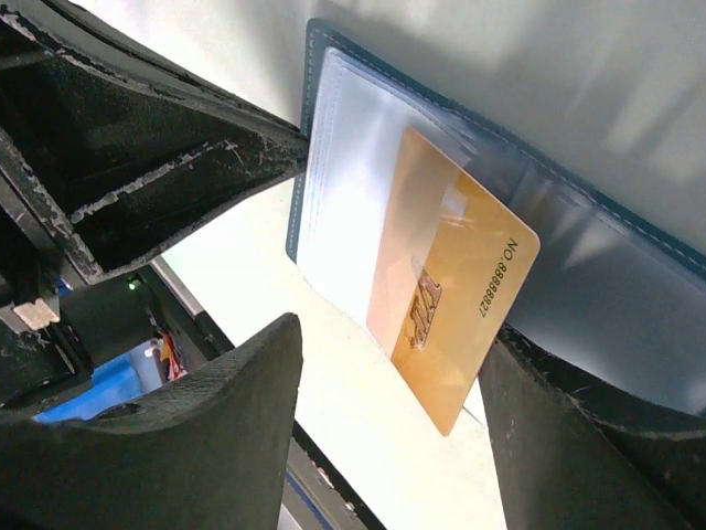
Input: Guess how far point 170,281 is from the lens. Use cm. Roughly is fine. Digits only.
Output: 38
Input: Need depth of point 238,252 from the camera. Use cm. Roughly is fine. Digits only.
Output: 27
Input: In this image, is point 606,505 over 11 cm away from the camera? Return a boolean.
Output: false
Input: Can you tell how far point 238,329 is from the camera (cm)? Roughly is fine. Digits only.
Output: 32
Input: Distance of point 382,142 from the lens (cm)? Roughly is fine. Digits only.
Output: 14
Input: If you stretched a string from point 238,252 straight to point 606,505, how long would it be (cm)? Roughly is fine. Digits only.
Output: 23
